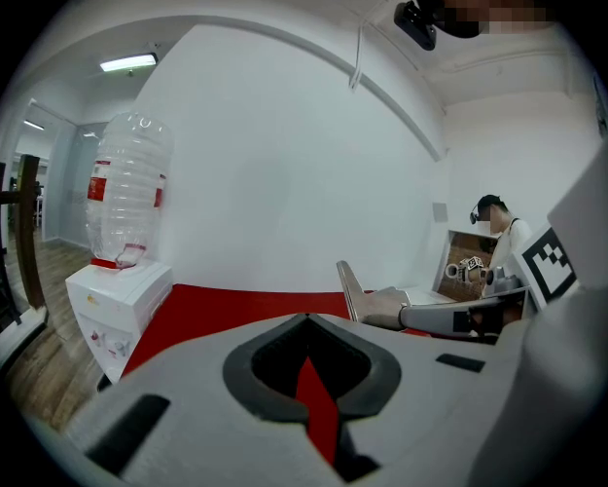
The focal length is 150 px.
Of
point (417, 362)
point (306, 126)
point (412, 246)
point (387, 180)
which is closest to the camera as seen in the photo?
point (417, 362)

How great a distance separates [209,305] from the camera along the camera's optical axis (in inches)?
18.24

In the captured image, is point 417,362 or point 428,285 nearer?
point 417,362

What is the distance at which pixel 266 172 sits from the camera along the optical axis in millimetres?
579

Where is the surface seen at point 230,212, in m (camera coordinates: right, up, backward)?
(-0.298, 0.124, -0.553)

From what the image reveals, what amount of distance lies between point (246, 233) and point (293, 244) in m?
0.22

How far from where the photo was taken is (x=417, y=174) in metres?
1.04

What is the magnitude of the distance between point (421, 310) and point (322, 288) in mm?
718

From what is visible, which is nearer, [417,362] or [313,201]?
[417,362]

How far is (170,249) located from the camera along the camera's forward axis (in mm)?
477

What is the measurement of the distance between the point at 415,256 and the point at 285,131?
1477 millimetres

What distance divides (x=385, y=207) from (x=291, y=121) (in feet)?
2.55

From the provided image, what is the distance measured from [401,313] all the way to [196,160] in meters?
0.74

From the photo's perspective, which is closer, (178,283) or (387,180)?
(178,283)

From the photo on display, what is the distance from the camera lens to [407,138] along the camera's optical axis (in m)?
0.92

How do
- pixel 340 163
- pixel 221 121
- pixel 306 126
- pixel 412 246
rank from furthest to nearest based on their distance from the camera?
pixel 412 246 > pixel 340 163 > pixel 306 126 > pixel 221 121

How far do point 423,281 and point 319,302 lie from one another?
4.616 ft

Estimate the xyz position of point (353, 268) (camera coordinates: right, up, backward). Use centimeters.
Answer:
(30.8, -15.5, -87.8)

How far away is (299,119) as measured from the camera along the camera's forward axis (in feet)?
1.90

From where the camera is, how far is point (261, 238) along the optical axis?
62.3 centimetres

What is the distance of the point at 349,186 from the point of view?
0.76m

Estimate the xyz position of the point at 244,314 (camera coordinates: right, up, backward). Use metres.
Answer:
(-0.214, -0.254, -0.481)

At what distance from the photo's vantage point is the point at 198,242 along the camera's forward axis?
522mm
